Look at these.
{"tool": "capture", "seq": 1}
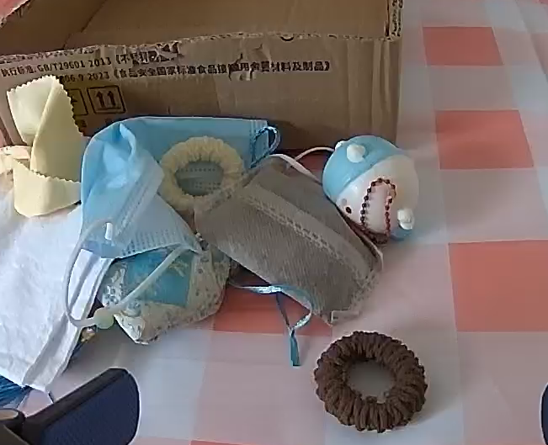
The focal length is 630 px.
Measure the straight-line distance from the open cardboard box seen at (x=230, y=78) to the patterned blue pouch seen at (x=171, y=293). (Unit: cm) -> 12.0 centimeters.
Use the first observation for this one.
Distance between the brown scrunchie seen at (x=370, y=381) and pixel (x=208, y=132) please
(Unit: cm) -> 15.5 centimeters.
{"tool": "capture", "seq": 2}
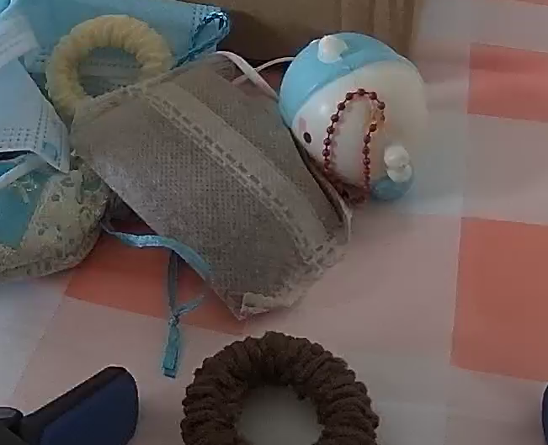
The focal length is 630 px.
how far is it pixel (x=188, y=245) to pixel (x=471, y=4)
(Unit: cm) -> 20.5 centimeters.
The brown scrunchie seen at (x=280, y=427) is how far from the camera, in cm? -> 14.1 centimeters.
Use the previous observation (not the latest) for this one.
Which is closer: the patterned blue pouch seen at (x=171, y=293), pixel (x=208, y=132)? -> The patterned blue pouch seen at (x=171, y=293).
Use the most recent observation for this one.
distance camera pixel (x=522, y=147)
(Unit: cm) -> 21.2 centimeters.
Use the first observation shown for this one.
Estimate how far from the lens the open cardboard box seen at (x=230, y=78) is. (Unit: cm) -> 32.7 centimeters.
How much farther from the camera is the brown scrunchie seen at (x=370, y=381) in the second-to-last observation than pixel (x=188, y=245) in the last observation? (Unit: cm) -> 8.2 centimeters.
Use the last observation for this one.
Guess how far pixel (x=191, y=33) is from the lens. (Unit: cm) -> 21.7 centimeters.
